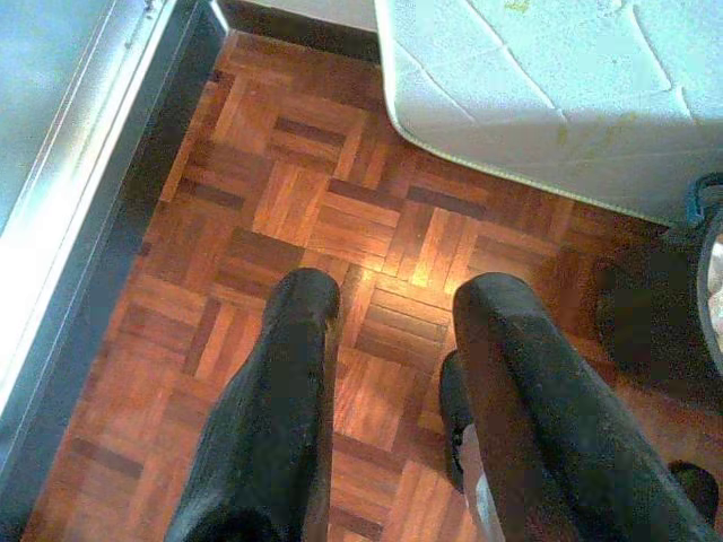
Question: How far from the camera would you say the point at [610, 277] is?
Answer: approximately 0.654 metres

Question: Which is nearest the camera out of the point at [27, 276] and the point at [232, 217]?
Answer: the point at [27, 276]

Question: From the camera, how far is the point at [568, 174]?
Answer: approximately 0.629 metres

